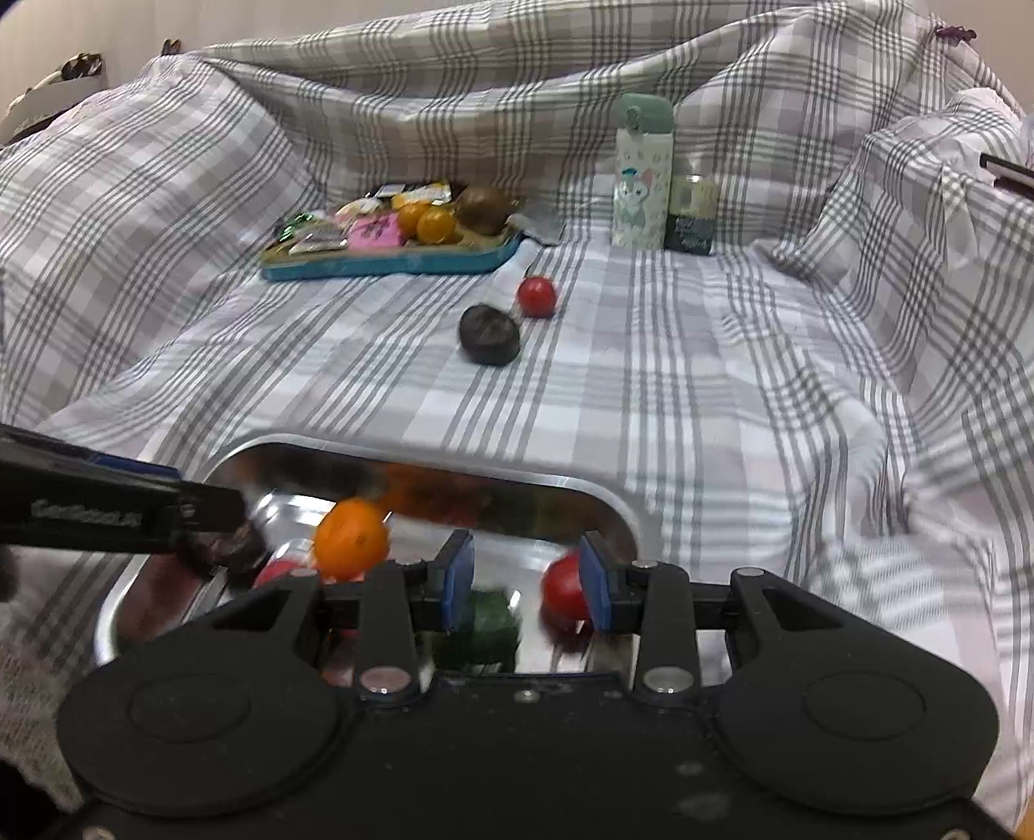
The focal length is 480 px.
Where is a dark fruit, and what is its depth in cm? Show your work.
Pixel: (490, 336)
Edge pixels: (459, 335), (519, 335)
Apparent size = 519 - 459 = 60 px
Actual size ≈ 4.2 cm
Depth = focal length × actual size / apparent size = 480 × 4.2 / 60 = 33.6 cm
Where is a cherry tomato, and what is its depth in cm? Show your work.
Pixel: (536, 296)
Edge pixels: (517, 297), (557, 297)
Apparent size = 557 - 517 = 40 px
Actual size ≈ 3.2 cm
Depth = focal length × actual size / apparent size = 480 × 3.2 / 40 = 38.4 cm
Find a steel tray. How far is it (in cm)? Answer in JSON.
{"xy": [522, 514], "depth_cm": 24.1}
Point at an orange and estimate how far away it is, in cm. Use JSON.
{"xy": [349, 543], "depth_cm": 20.6}
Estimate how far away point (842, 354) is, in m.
0.34
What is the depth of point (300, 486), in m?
0.27
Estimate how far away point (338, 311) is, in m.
0.40
